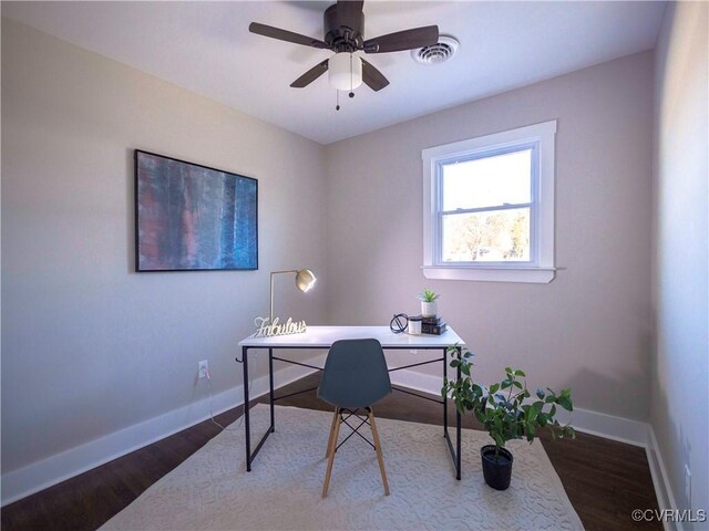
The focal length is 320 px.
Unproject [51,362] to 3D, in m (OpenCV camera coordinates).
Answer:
(-1.78, 0.57, 1.88)

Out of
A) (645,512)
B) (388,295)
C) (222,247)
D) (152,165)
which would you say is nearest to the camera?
(645,512)

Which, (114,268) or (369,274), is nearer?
(114,268)

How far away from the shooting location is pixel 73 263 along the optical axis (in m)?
1.95

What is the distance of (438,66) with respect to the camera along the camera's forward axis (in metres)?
2.21

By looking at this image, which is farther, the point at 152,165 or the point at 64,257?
the point at 152,165

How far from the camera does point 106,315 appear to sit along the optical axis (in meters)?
2.10

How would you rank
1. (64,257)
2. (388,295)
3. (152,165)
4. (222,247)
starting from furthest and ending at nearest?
1. (388,295)
2. (222,247)
3. (152,165)
4. (64,257)

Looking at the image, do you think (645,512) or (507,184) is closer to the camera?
(645,512)

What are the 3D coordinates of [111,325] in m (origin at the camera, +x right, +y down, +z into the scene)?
(-1.61, 0.40, 2.12)

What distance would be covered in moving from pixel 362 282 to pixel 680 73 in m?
2.70

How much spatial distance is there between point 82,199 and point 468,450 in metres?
2.95

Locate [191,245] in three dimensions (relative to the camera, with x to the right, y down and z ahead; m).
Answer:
(-1.28, -0.16, 2.51)

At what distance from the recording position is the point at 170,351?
2416 mm

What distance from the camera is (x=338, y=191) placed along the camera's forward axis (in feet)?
12.1

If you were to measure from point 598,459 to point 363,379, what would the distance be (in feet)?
5.29

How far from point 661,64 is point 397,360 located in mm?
2909

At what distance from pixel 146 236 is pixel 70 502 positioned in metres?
1.58

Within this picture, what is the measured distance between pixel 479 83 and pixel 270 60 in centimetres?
155

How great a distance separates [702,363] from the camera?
1.12 m

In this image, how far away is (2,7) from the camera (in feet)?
5.43

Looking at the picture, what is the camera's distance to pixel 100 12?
1.71 m

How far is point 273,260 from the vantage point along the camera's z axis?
3.20 metres
